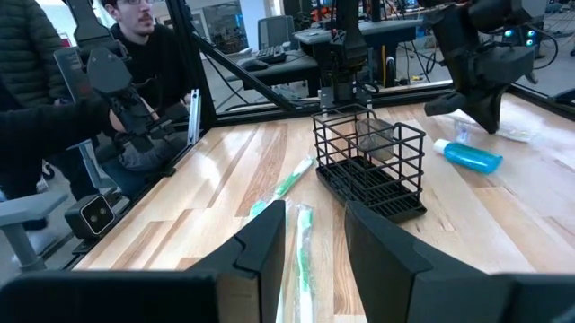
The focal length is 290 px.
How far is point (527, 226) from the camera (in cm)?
30.0
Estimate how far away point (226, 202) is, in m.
0.44
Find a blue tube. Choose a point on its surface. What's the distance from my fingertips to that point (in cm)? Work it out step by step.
Where the fingertips would meet: at (315, 213), depth ≈ 10.9 cm
Blue tube: at (478, 160), depth ≈ 39.8 cm
Ahead = object depth - fingertip depth = 39.8 - 10.9 = 28.9 cm
Right of the fingertips ≈ 25.2 cm
Down from the fingertips ≈ -2.3 cm
Straight-line distance = √(ahead² + right² + down²) = √(28.9² + 25.2² + (-2.3)²) = 38.4 cm
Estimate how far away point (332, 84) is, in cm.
70.2
